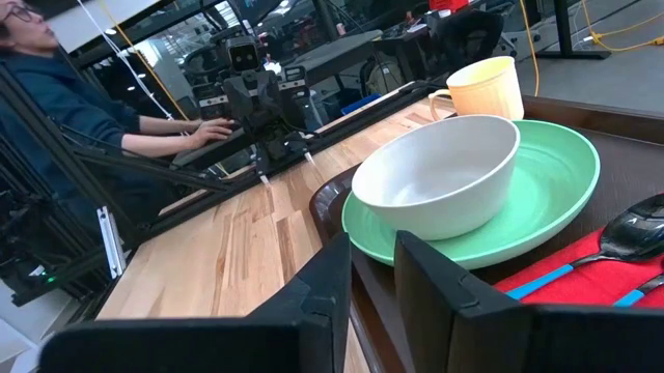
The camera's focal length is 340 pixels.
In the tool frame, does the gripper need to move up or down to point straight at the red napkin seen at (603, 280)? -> down
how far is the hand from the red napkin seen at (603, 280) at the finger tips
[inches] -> 8.5 in
